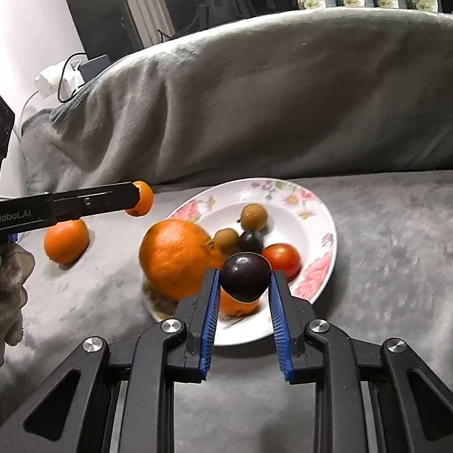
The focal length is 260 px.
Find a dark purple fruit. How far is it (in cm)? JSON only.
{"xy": [244, 273], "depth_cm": 11.1}
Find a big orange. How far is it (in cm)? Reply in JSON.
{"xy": [177, 252], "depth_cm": 18.2}
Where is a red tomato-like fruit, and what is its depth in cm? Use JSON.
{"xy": [282, 256], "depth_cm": 19.7}
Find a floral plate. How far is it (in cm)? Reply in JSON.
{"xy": [300, 220], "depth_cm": 23.5}
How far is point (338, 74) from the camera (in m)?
0.22
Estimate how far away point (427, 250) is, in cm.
18.7
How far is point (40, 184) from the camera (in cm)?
40.4
